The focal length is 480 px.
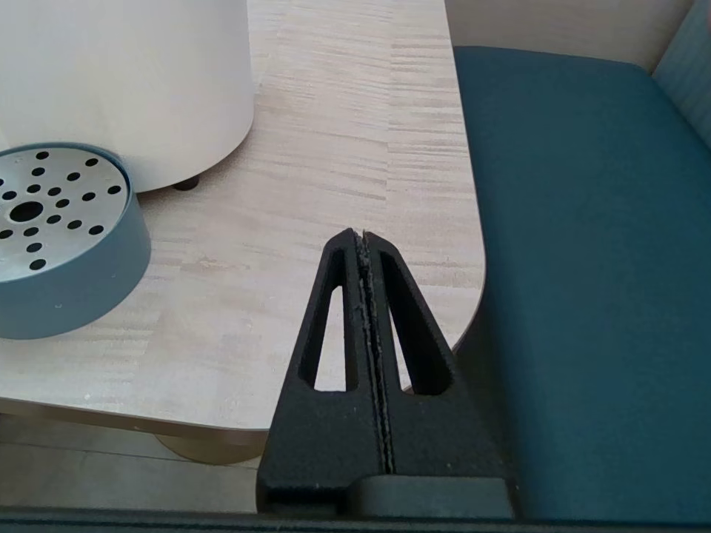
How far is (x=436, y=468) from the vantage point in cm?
6.8

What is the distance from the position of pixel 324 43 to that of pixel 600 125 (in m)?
0.64

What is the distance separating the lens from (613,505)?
487 mm

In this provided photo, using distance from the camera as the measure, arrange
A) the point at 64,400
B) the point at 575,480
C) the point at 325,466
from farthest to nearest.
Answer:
the point at 575,480 → the point at 64,400 → the point at 325,466

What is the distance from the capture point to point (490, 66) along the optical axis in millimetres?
1064

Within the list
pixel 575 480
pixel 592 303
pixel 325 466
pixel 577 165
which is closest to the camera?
pixel 325 466

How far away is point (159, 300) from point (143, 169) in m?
0.10

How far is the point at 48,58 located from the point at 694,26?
120.7 cm

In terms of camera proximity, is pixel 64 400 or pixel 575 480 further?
pixel 575 480

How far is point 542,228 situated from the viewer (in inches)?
29.28

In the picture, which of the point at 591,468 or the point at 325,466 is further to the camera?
the point at 591,468

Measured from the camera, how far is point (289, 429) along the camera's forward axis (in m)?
0.07

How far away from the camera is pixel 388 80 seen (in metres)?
0.47

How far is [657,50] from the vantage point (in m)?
1.16

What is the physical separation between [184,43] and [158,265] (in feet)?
0.45

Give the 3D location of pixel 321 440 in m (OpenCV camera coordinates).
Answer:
(-0.005, 0.026, 0.071)

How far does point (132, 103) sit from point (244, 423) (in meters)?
0.20

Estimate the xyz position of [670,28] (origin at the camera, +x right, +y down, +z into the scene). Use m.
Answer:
(0.703, -0.535, 1.123)

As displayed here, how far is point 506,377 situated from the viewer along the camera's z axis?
59.0cm

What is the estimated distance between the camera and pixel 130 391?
0.770ft

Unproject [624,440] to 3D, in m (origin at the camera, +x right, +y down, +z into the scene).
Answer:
(0.288, 0.187, 0.534)

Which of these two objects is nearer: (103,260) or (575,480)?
(103,260)

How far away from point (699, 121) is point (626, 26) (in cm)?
31.8
